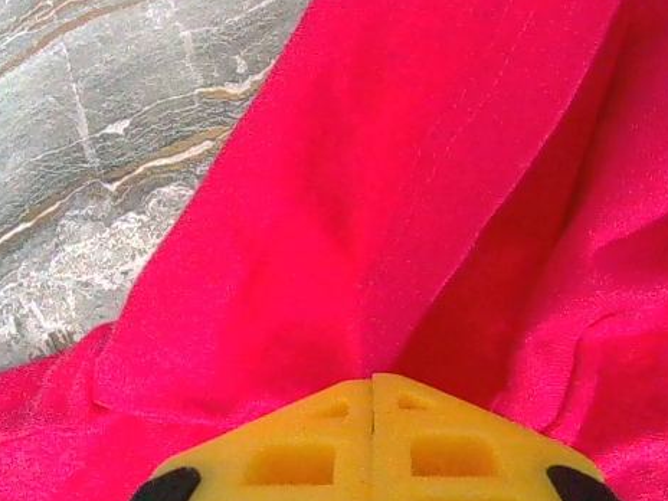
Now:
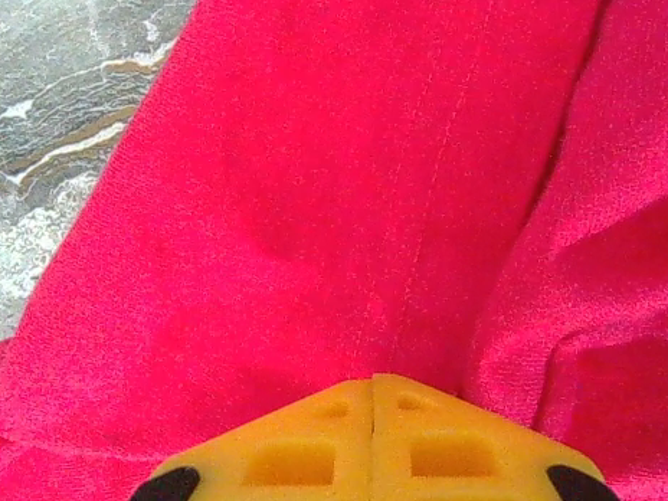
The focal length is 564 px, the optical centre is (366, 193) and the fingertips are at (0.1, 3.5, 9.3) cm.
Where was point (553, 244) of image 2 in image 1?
[586, 246]
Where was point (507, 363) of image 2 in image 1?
[545, 344]
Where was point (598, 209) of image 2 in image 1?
[622, 219]
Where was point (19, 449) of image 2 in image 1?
[114, 417]
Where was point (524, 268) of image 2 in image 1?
[563, 266]
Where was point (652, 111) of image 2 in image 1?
[666, 145]
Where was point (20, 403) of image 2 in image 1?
[120, 378]
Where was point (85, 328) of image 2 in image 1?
[180, 313]
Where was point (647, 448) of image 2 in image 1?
[658, 416]
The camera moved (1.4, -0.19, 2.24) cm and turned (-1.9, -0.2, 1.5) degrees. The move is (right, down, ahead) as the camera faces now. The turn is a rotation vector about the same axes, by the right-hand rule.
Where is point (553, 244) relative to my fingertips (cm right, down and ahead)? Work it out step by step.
In image 1: (586, 246)
Lens distortion: small
Without the rotation = (586, 246) rotated by (1.9, 0.2, -1.5) degrees = (589, 221)
Shift in x = 589 − 553 = 36 px
Pixels from centre = 589 − 366 = 223 px
Depth = (focal length × move right − pixels from centre × move ahead) / shift = (564 × 1.4 − 223 × 2.24) / 36 = (789.6 − 499.52) / 36 = 290.08 / 36 = 8.1 cm
Right of the camera = (x − centre x) × depth / focal length = (553 − 366) × 8.1 / 564 = 2.7 cm
Down from the camera = (y − centre y) × depth / focal length = (244 − 193) × 8.1 / 564 = 0.7 cm
Offset = (right, down, depth) − fingertips = (2.7, 0.7, 8.1) − (0.1, 3.5, 9.3) = (2.6, -2.8, -1.2) cm
Would the fingertips close on that exact spot? no
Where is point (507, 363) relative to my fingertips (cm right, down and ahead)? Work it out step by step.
In image 1: (545, 344)
Lens distortion: small
Without the rotation = (545, 344) rotated by (1.9, 0.2, -1.5) degrees = (549, 320)
Shift in y = 320 − 363 = -43 px
Pixels from centre = 320 − 193 = 127 px
Depth = (focal length × move down − pixels from centre × move ahead) / shift = (564 × (-0.19) − 127 × 2.24) / (-43) = (-107.16 − 284.48) / (-43) = -391.64 / (-43) = 9.1 cm
Right of the camera = (x − centre x) × depth / focal length = (507 − 366) × 9.1 / 564 = 2.3 cm
Down from the camera = (y − centre y) × depth / focal length = (363 − 193) × 9.1 / 564 = 2.7 cm
Offset = (right, down, depth) − fingertips = (2.3, 2.7, 9.1) − (0.1, 3.5, 9.3) = (2.2, -0.8, -0.2) cm
Would the fingertips close on that exact spot? maybe
